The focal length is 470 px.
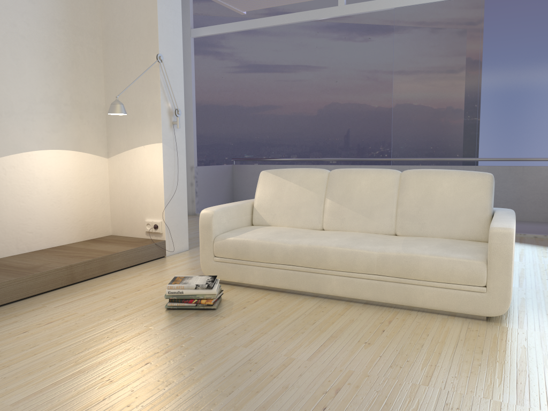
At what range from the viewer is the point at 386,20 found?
11.9 m

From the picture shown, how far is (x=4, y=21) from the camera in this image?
378 centimetres

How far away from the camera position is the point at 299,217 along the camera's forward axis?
384 cm

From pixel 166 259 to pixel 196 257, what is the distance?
0.95 feet

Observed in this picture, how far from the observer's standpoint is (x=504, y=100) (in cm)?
540

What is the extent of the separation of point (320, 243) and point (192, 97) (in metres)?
4.82

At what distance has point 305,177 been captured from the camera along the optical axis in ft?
12.8

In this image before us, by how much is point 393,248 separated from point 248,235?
1073mm

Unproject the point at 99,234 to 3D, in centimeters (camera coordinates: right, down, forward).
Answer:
(-174, 29, 473)

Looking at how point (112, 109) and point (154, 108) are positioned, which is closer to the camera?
point (112, 109)

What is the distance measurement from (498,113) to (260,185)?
3151mm

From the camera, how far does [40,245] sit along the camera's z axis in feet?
13.6

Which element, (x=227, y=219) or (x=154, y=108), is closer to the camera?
(x=227, y=219)

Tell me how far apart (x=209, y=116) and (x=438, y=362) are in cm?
922

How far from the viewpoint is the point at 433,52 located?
5697mm

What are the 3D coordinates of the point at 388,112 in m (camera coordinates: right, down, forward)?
(2.81, -2.29, 11.68)

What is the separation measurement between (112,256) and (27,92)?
1549mm

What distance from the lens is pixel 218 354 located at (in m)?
2.35

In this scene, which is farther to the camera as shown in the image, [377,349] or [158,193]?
[158,193]

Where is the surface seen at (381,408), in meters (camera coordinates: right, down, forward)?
(0.42, 0.79, 1.84)

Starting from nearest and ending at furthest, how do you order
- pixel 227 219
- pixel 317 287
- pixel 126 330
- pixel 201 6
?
pixel 126 330 → pixel 317 287 → pixel 227 219 → pixel 201 6

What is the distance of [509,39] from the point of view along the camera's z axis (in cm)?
532

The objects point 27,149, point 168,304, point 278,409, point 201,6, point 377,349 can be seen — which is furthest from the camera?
point 201,6
